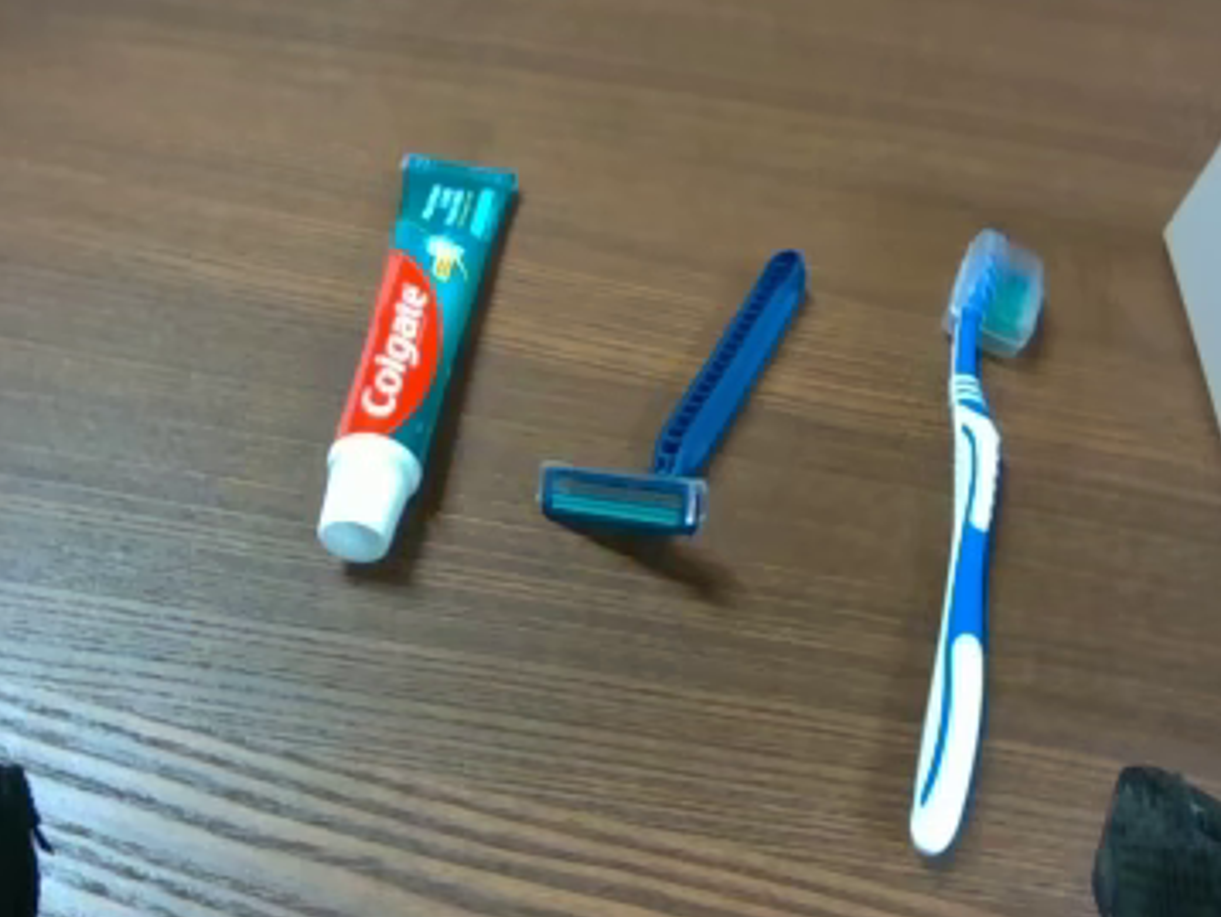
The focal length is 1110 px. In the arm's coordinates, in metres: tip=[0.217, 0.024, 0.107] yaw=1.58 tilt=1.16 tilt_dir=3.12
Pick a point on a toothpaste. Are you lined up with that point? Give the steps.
Toothpaste: pixel (393, 359)
Where the gripper would land, going straight down: below the image
Offset right in the image ≈ -0.036 m
Offset up in the image ≈ 0.150 m
Image right, in the arm's axes = (cos(yaw), sin(yaw)) = (cos(1.58), sin(1.58)) = (-0.009, 1.000)
Image up, in the arm's axes = (-sin(yaw), cos(yaw)) = (-1.000, -0.009)
Move = offset right * image right + offset up * image up = -0.036 * (-0.009, 1.000) + 0.150 * (-1.000, -0.009) = (-0.150, -0.037) m
New position = tip + move = (0.217, 0.024) + (-0.150, -0.037) = (0.067, -0.013) m
Length of the move = sqrt((-0.150)^2 + (-0.037)^2) = 0.154 m
Lined up (within 0.02 m)? 0.154 >= 0.02, so no
